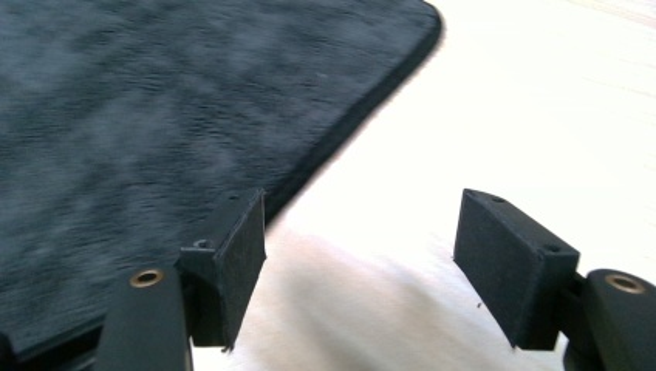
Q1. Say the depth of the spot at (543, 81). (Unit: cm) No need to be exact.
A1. 18 cm

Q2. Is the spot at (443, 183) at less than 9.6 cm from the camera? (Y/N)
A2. N

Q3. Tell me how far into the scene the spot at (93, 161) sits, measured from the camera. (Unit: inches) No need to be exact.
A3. 6 in

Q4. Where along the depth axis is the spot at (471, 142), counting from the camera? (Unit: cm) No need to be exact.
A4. 16 cm

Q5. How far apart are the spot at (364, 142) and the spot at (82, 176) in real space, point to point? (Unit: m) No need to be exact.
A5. 0.12 m

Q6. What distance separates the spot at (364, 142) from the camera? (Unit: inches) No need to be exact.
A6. 6 in

